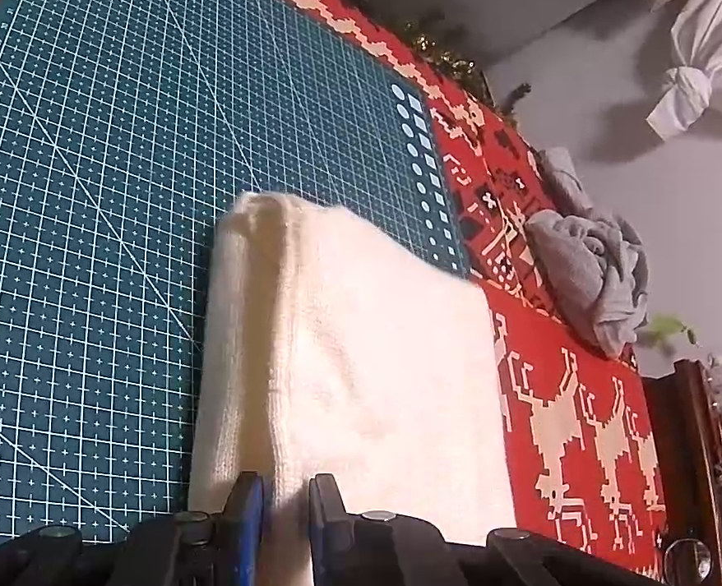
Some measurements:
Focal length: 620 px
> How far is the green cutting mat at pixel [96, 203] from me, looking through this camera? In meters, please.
0.19m.
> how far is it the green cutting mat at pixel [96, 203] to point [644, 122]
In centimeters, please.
163cm.
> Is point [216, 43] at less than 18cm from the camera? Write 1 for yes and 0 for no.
0
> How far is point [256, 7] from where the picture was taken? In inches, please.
13in.
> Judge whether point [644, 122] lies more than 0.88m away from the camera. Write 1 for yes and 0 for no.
1
